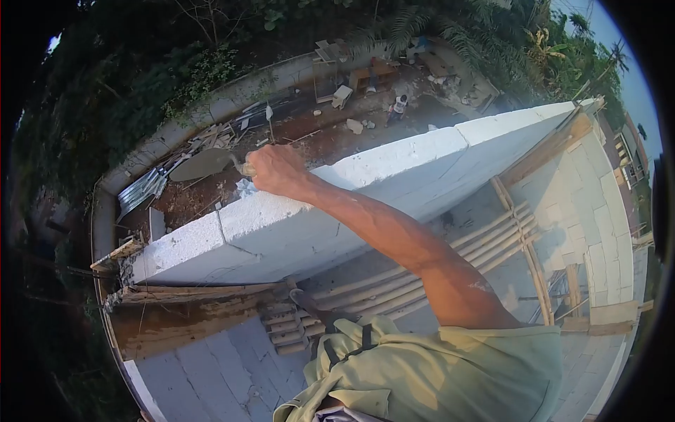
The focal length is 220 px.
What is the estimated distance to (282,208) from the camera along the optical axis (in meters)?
0.385

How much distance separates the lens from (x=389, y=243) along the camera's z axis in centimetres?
32.8

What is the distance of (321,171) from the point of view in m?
0.414

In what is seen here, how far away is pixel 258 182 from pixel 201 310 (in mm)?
679

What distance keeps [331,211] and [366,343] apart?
0.377m

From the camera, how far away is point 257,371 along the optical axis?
847 mm

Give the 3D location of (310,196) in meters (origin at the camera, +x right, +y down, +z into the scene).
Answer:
(-0.047, -0.021, 0.352)

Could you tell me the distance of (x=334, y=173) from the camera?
41.4 centimetres

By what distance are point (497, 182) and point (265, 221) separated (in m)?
2.269

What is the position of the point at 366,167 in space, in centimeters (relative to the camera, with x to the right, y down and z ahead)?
(5.4, -8.3, 42.2)

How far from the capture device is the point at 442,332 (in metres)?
0.214

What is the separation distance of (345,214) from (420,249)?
0.428ft

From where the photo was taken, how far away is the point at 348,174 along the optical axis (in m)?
0.415

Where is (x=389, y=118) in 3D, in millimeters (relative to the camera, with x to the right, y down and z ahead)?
(2044, -3629, 7977)

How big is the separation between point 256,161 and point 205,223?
0.162m

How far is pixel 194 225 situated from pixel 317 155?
6.803m

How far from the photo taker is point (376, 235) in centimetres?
33.4

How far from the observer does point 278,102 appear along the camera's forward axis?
23.360ft
